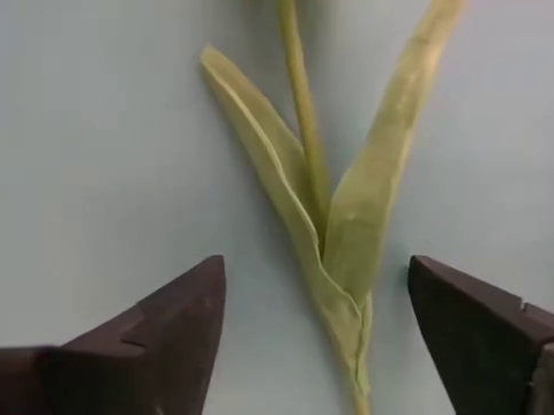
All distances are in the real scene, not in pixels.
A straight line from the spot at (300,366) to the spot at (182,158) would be 7.7 cm long.
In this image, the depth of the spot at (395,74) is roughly 11.0 cm.
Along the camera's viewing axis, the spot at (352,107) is 11.4 cm out.
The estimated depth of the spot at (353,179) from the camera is 10.4 cm.
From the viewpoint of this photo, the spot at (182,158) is 11.8 cm away.
